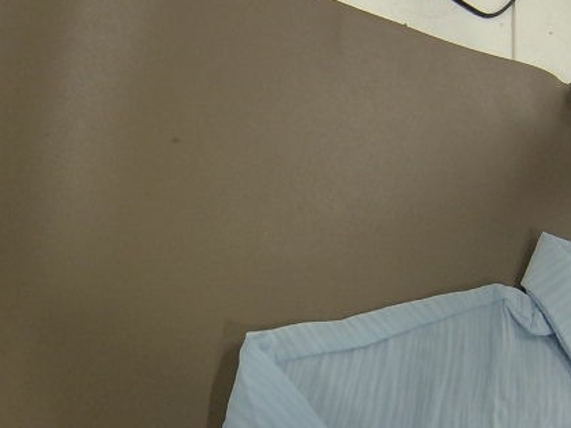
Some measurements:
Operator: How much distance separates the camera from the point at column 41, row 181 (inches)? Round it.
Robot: 11 inches
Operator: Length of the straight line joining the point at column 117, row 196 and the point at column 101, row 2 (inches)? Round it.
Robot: 4 inches
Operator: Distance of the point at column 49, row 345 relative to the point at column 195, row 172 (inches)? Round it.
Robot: 4 inches
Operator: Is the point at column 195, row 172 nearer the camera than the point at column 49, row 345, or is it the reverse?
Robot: the point at column 49, row 345
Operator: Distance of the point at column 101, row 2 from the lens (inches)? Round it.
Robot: 13 inches
